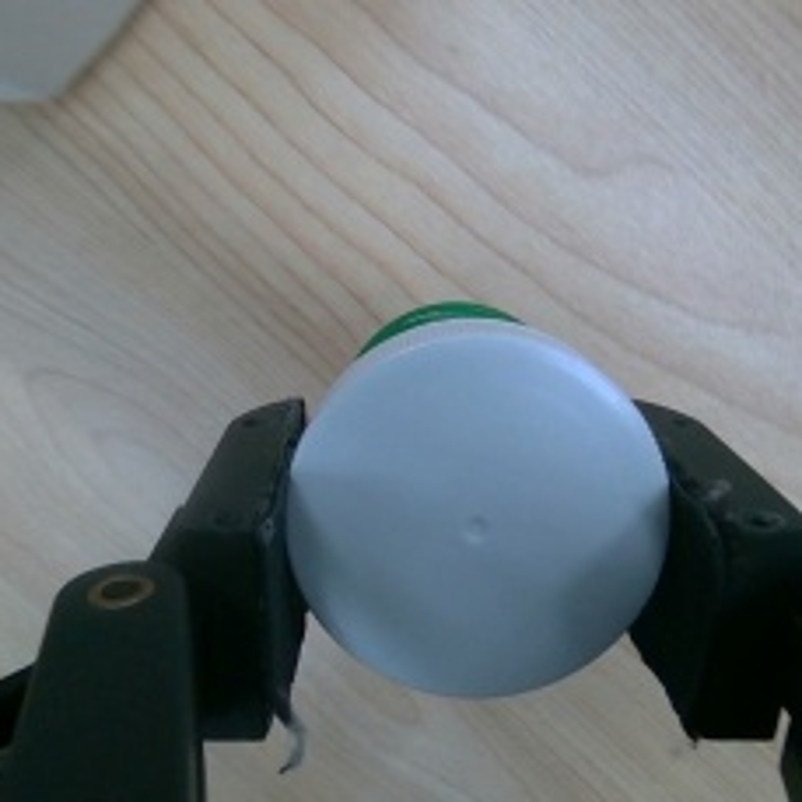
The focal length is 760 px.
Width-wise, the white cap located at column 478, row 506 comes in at 4 centimetres.
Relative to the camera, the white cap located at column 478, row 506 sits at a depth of 8 centimetres.
